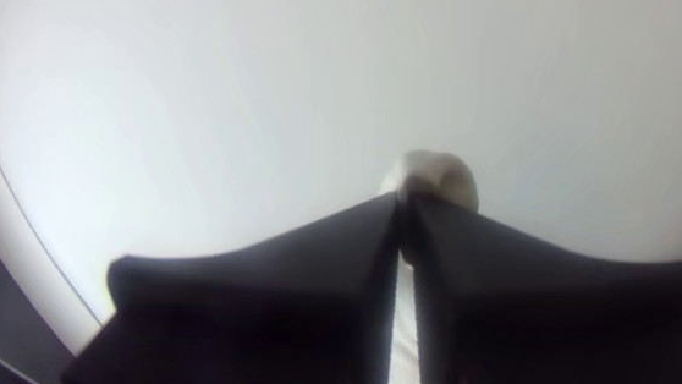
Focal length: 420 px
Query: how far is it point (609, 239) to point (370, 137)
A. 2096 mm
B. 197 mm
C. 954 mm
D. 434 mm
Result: D.
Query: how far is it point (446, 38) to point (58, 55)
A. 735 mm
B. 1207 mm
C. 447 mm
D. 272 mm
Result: A.
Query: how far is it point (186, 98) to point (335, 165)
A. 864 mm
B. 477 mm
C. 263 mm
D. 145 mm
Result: C.
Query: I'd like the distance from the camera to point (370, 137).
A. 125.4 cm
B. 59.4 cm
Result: B.
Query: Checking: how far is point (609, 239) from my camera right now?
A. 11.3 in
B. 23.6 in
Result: B.
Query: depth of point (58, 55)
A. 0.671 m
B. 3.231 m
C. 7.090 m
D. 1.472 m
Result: A.
